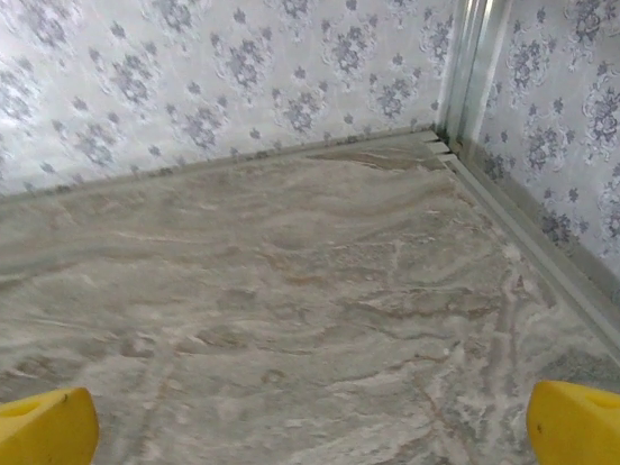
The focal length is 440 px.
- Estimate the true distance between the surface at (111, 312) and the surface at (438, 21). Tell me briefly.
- Straight line: 45.0 centimetres.
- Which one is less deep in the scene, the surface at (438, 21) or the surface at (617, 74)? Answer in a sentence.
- The surface at (617, 74) is closer.
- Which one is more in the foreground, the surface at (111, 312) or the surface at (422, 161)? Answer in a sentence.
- The surface at (111, 312) is closest.
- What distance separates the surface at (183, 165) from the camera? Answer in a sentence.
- Its depth is about 51.5 centimetres.
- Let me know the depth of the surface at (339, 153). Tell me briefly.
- Roughly 51.2 centimetres from the viewpoint.
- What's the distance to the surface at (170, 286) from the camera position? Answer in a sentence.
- The depth is 36.5 centimetres.
